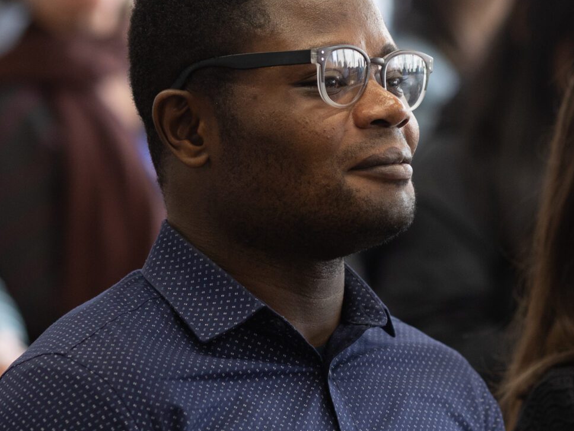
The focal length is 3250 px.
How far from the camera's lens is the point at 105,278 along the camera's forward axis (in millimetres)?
7012

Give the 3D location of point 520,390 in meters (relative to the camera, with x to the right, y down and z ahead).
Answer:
(0.26, 0.19, 3.56)

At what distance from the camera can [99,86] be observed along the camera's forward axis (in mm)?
7384

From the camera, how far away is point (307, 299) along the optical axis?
9.30 ft

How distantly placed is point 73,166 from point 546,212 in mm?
3416

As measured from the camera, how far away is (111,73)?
7416 mm

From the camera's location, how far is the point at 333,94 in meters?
2.68

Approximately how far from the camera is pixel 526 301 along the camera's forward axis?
151 inches

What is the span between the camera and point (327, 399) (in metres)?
2.76

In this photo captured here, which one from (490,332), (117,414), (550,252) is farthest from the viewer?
(490,332)

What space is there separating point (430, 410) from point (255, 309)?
0.26 metres

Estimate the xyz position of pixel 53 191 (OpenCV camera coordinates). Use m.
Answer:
(-0.51, -0.05, 7.09)

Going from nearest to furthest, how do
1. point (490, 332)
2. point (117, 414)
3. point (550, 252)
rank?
point (117, 414)
point (550, 252)
point (490, 332)

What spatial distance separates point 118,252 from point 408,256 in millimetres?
1618

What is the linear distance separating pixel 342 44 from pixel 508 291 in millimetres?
2776

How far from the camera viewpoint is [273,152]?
2689 millimetres

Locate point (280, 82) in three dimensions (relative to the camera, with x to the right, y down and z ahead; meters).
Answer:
(-0.01, -0.11, 2.69)

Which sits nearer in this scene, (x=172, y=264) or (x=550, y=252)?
(x=172, y=264)

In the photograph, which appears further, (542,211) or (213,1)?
(542,211)

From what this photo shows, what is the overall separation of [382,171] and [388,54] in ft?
0.37

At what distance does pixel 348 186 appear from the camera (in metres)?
2.69

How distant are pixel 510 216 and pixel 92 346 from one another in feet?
9.35
